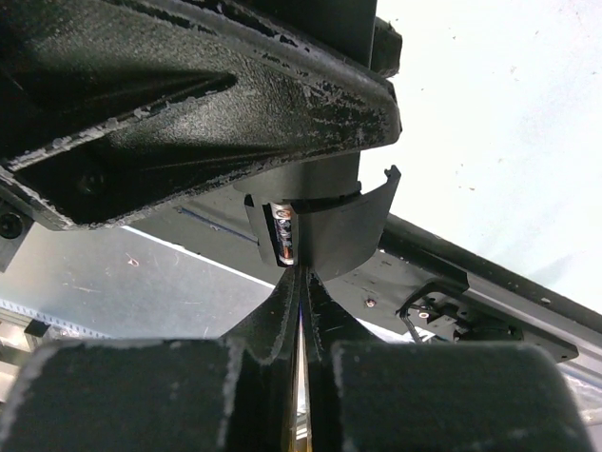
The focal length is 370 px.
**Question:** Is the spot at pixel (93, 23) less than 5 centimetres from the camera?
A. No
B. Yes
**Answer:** A. No

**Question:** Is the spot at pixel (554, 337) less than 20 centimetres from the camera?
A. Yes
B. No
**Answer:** B. No

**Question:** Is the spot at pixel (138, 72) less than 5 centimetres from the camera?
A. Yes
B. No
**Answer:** B. No

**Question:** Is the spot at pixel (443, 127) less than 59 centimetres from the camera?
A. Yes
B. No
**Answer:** A. Yes

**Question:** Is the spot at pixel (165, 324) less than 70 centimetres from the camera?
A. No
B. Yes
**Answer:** B. Yes

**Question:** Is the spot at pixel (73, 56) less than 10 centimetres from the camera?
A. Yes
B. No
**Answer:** A. Yes

